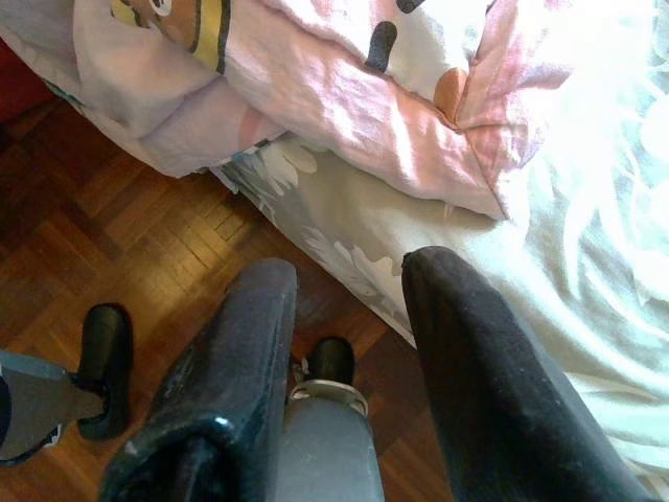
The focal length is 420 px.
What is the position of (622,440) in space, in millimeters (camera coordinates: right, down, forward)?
(180, 120, 257)

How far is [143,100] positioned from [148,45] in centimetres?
4.6

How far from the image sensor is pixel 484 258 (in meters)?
0.244

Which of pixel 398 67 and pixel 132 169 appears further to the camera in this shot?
pixel 132 169

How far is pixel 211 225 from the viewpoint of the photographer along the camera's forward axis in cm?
68.3

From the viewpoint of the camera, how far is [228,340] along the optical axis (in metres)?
0.063

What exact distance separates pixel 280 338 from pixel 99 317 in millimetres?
686

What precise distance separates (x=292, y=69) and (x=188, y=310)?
550 millimetres

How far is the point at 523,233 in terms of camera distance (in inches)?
9.55

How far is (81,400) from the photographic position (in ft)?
1.687

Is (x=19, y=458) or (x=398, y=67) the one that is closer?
(x=398, y=67)

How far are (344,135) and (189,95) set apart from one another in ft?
0.358

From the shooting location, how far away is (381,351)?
0.674 metres

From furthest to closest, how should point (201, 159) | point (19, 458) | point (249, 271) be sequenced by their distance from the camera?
point (19, 458)
point (201, 159)
point (249, 271)

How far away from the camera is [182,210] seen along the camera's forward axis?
68.5 centimetres

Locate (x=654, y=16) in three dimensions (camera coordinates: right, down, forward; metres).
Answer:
(0.192, -0.137, 0.247)

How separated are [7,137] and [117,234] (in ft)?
0.799

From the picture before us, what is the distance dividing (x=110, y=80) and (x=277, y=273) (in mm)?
251

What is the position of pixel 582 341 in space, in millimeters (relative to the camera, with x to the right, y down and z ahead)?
(150, 56, 249)

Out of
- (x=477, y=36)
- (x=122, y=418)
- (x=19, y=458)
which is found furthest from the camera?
(x=122, y=418)

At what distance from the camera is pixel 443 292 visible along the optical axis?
7.9 centimetres

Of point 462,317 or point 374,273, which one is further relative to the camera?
point 374,273

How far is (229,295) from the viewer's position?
0.255 ft
